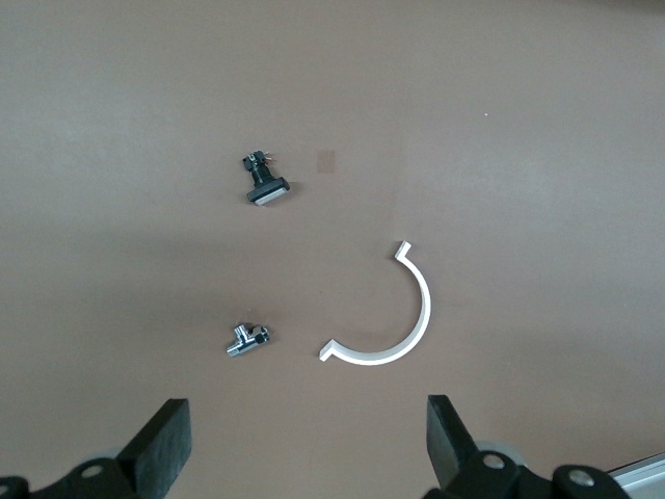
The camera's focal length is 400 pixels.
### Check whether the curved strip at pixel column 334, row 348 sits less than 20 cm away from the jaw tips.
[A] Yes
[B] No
B

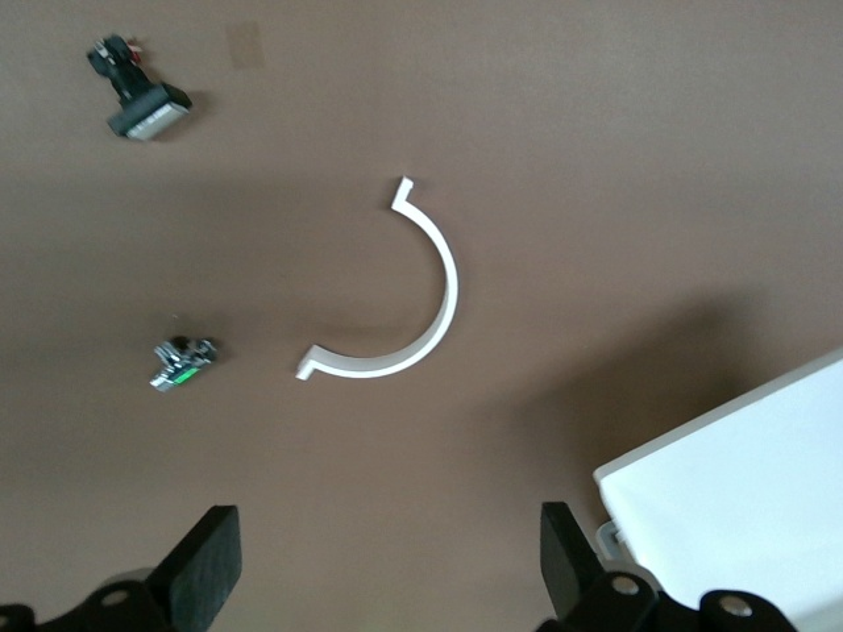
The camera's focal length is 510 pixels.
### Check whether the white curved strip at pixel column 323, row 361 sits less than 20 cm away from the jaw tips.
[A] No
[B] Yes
A

